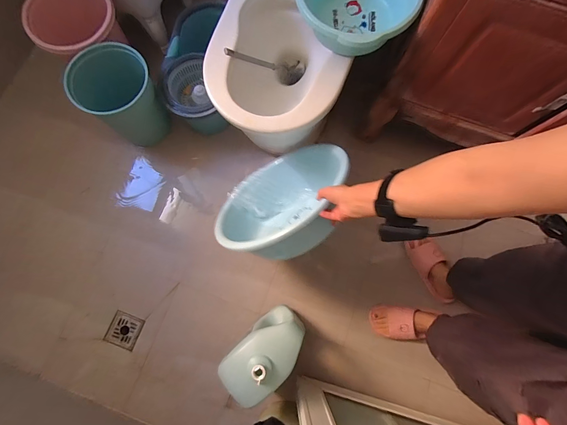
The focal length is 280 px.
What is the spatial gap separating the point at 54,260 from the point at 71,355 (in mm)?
321

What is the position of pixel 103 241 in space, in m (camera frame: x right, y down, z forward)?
(-0.614, 0.099, 0.969)

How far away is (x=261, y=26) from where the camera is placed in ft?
2.82

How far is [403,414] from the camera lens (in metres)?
0.83

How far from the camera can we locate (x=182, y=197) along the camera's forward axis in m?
1.09

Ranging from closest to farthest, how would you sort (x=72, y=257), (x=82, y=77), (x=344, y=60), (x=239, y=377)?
(x=239, y=377) < (x=344, y=60) < (x=82, y=77) < (x=72, y=257)

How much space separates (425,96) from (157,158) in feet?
3.06

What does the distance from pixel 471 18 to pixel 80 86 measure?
1.02m

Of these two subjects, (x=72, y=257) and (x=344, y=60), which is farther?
(x=72, y=257)

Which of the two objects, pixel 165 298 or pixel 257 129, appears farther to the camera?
pixel 165 298

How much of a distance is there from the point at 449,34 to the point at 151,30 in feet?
3.47

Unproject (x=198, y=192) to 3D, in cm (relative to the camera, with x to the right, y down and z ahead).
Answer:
(-32.7, -7.6, 110.1)

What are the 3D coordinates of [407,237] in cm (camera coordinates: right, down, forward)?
(19.3, 3.9, 44.3)

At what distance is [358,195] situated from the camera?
0.49m

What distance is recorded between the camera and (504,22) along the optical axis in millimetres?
560

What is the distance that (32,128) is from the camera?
3.582 ft

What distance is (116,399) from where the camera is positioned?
88.8 centimetres

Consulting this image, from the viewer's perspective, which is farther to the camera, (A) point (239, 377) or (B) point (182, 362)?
(B) point (182, 362)

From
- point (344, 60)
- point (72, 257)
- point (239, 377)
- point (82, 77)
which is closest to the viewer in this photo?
point (239, 377)

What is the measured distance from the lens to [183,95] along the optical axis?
1.02m

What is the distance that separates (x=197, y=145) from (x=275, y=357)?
82.9cm

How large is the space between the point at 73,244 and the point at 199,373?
0.60 metres

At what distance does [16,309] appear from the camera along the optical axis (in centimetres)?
101.2
